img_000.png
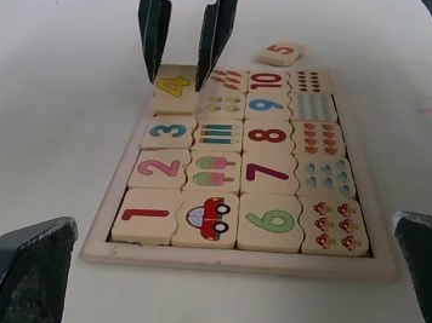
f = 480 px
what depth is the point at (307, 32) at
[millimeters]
Approximately 428 mm

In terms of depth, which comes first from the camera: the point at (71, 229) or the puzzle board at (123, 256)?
The point at (71, 229)

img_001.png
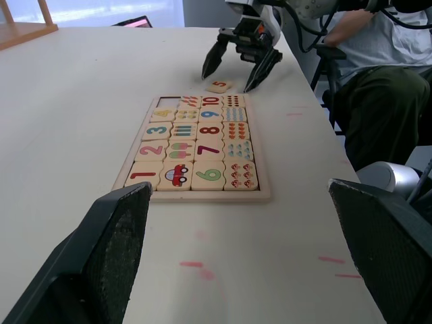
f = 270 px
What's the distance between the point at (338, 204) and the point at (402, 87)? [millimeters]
Approximately 925 mm

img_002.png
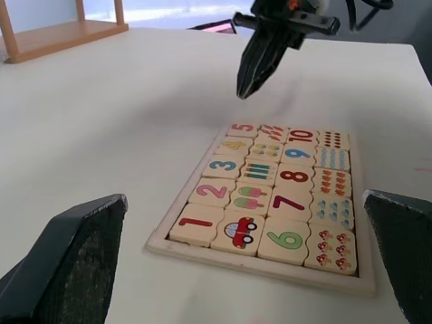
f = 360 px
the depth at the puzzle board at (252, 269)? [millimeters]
Approximately 197 mm

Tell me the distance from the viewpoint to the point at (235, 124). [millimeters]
Approximately 367 mm

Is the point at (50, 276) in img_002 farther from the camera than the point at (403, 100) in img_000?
No

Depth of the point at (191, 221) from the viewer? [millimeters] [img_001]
Approximately 196 mm

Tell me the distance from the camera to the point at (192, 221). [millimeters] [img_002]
Approximately 226 mm

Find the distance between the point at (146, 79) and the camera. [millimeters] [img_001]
Approximately 418 mm

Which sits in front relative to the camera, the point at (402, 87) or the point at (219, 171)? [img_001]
The point at (219, 171)

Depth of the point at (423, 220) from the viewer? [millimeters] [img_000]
Approximately 96 mm

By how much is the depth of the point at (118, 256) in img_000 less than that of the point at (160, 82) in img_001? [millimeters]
213 mm

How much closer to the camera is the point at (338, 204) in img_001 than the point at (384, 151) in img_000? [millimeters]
175 mm

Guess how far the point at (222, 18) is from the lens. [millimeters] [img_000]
Approximately 298 mm

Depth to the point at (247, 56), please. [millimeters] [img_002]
Approximately 341 mm

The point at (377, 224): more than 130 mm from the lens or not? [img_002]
No

